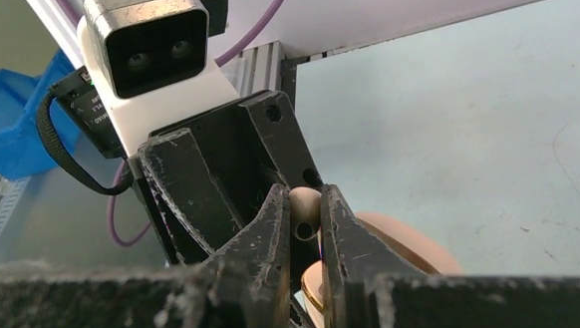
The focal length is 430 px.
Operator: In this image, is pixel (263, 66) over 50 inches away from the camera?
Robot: Nope.
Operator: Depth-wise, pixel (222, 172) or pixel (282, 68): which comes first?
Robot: Pixel (222, 172).
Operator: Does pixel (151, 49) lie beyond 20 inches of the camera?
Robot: Nope.
